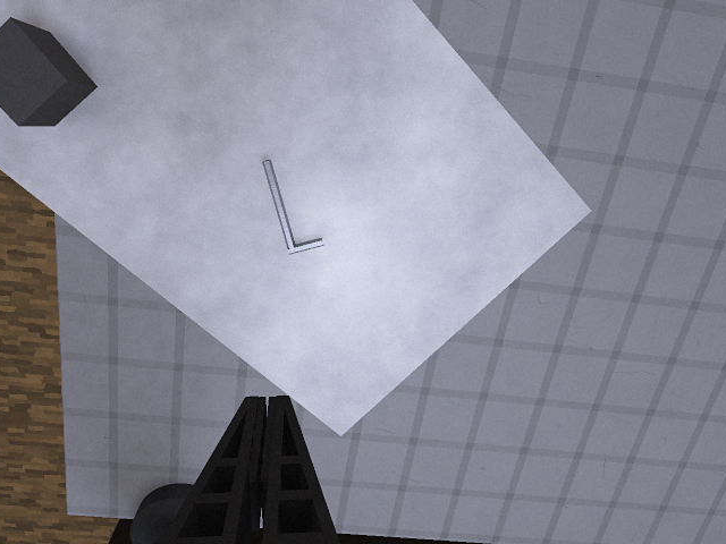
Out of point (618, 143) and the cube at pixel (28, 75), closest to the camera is the cube at pixel (28, 75).
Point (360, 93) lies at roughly 33.4 cm from the camera.
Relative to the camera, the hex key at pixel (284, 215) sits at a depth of 34.8 cm.
